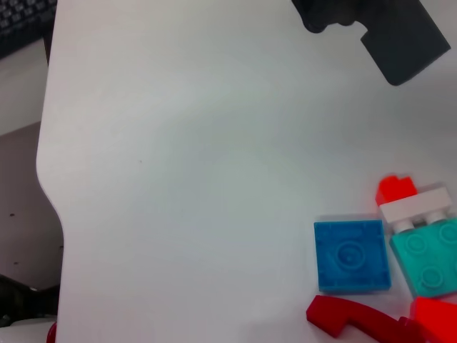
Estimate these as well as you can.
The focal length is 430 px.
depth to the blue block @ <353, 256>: 0.203m
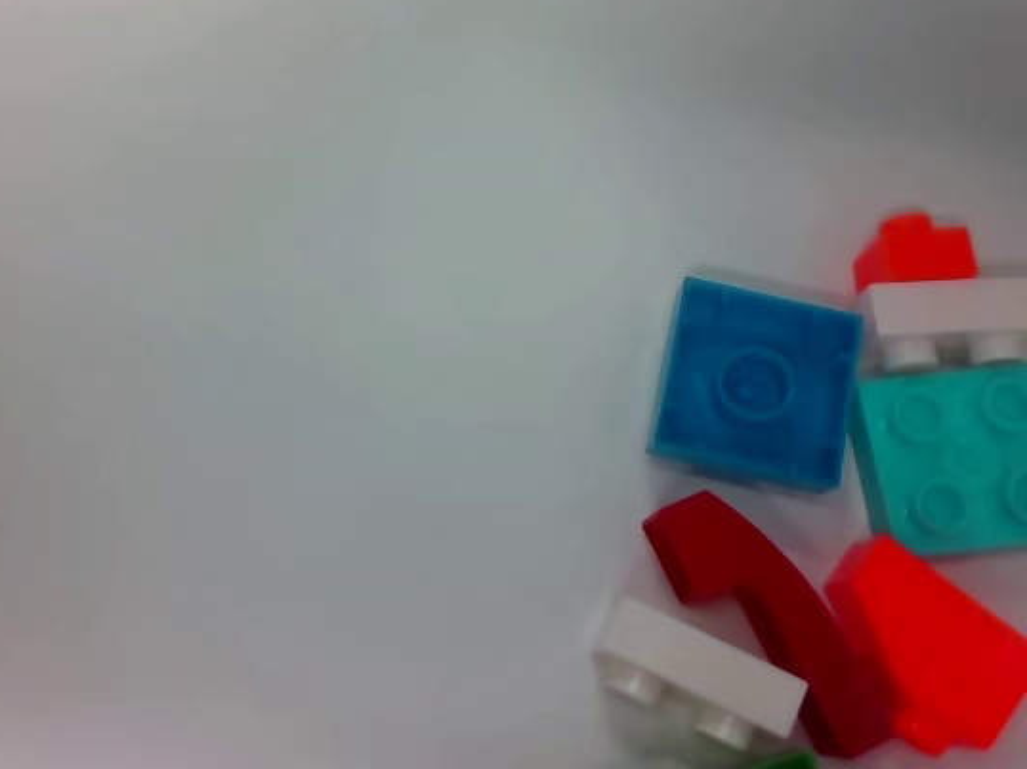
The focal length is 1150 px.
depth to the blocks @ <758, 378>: 0.204m
